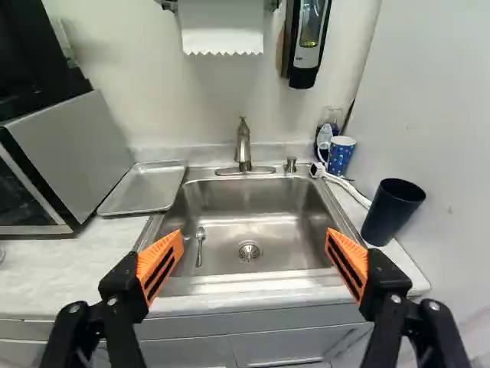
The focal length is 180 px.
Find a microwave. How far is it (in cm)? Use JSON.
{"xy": [65, 155], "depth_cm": 47.3}
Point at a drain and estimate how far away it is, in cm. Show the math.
Location: (249, 252)
Endpoints: (238, 251), (259, 251)
Size in the image = 259 - 238 = 21 px
True size ≈ 8.5 cm
Depth = focal length · true size / size in the image = 180 · 8.5 / 21 = 72.9 cm
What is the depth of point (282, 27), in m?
0.579
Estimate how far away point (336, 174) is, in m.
0.736
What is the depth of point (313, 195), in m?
0.709
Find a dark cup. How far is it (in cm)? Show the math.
Location: (390, 214)
Endpoints: (364, 238), (409, 182)
Size in the image = √((409 - 364)² + (238 - 182)²) = 72 px
True size ≈ 17.6 cm
Depth = focal length · true size / size in the image = 180 · 17.6 / 72 = 44.0 cm
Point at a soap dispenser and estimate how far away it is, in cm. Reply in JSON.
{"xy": [307, 15], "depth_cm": 49.4}
